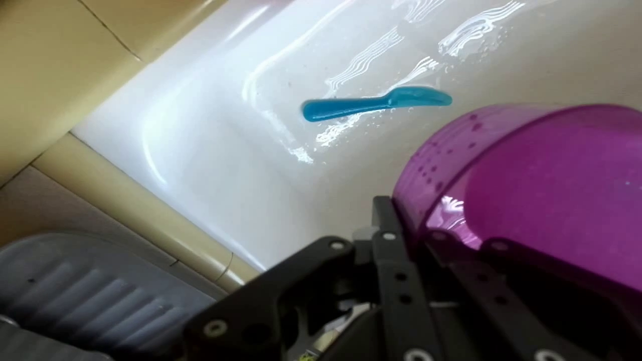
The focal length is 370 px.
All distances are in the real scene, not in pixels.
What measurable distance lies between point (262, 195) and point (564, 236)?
25.7 centimetres

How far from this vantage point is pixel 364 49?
1.237 feet

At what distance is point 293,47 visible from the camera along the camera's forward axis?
0.361 metres

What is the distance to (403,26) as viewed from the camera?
37.1 cm

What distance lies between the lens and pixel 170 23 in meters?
0.178

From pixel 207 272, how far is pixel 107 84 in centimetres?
15.2

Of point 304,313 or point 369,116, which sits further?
point 369,116

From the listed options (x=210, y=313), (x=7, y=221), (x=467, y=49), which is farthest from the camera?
(x=467, y=49)

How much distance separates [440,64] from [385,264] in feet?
1.164

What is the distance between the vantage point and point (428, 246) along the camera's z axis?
0.123 m

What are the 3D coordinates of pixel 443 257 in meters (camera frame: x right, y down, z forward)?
(0.037, 0.023, 0.114)

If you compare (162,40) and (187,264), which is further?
(187,264)

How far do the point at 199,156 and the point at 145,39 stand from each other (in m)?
0.127

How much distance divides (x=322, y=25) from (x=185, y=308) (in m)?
0.275

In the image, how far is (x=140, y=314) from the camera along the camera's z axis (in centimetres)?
22.6

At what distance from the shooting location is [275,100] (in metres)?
0.388

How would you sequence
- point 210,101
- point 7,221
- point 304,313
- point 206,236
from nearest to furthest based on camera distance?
point 304,313 < point 7,221 < point 206,236 < point 210,101

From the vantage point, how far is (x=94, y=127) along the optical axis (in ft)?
0.724

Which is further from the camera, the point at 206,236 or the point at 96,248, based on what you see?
the point at 206,236

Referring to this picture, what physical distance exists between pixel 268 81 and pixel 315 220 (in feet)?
0.591

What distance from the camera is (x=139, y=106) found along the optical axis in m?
0.225

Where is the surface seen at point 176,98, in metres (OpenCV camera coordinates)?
(-0.097, -0.055, 0.242)

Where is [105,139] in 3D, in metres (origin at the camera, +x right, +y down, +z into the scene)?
(-0.135, -0.027, 0.228)
